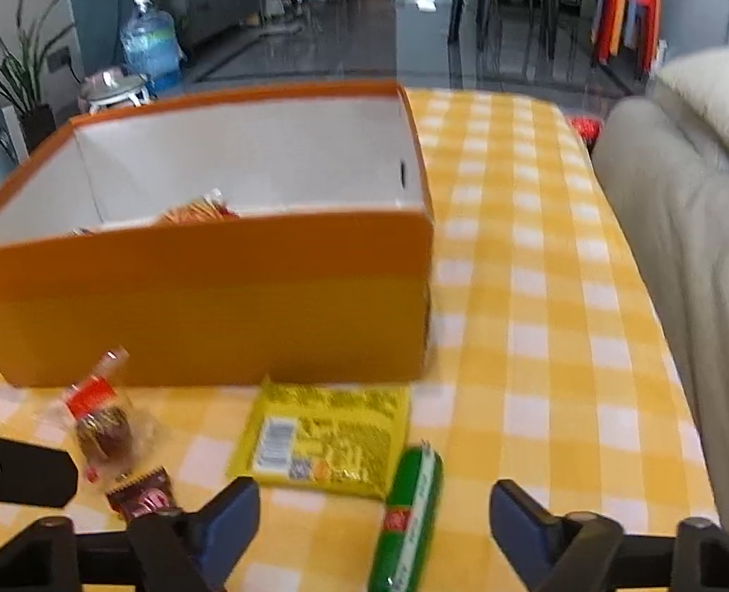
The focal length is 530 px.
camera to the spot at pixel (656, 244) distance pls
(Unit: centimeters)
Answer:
Roughly 61.5 centimeters.
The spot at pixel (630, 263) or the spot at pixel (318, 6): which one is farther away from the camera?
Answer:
The spot at pixel (318, 6) is the farther one.
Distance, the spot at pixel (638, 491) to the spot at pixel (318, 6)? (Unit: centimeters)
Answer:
My estimate is 453.6 centimeters.
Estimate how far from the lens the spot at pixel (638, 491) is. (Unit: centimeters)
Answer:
That's 23.9 centimeters.
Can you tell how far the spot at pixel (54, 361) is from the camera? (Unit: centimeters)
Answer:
Somewhere near 29.5 centimeters.
